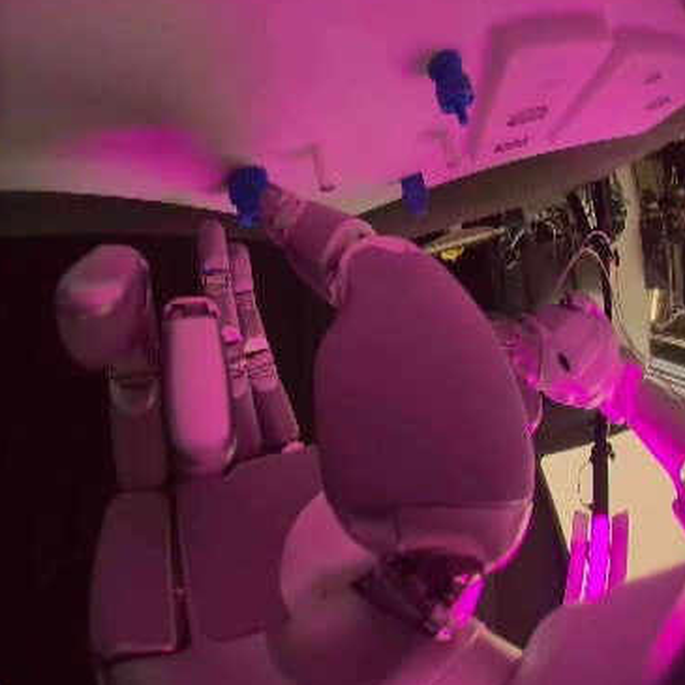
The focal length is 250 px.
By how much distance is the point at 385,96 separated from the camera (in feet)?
0.275

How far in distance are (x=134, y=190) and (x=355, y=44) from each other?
10.9cm

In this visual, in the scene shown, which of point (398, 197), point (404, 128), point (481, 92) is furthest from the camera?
point (398, 197)

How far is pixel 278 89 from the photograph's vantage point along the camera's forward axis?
6.6 centimetres

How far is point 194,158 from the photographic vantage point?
0.275ft

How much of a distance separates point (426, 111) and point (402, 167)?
62 millimetres

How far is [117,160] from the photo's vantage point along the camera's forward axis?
0.061 m

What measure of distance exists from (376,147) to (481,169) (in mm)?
138

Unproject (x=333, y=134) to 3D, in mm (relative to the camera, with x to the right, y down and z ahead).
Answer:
(-2, -78, 102)

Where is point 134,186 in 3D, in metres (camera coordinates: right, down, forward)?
(-0.094, -0.056, 0.081)

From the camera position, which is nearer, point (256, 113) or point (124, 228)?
point (256, 113)

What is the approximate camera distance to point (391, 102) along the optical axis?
0.088 meters

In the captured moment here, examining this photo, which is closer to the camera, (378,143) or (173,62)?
(173,62)

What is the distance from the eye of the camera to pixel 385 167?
15.5cm

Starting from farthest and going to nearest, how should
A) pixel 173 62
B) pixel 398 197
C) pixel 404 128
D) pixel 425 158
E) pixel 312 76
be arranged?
pixel 398 197 > pixel 425 158 > pixel 404 128 > pixel 312 76 > pixel 173 62

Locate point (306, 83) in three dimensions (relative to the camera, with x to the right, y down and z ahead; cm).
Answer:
(-1.0, -7.0, 6.7)

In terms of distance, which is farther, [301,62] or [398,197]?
[398,197]

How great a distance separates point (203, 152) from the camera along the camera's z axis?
0.083 m

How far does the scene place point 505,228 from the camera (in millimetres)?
1216

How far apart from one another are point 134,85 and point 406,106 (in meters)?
0.106

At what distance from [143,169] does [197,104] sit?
0.041 meters

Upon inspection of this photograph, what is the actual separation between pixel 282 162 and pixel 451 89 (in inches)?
3.34

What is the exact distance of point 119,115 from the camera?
1.74 inches
